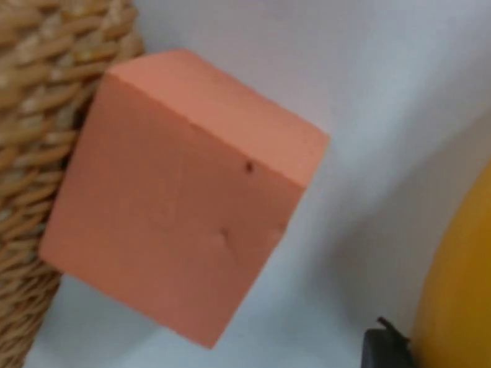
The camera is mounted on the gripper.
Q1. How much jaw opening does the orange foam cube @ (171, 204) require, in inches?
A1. ~1.3 inches

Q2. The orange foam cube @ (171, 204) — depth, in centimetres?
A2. ~8.2 centimetres

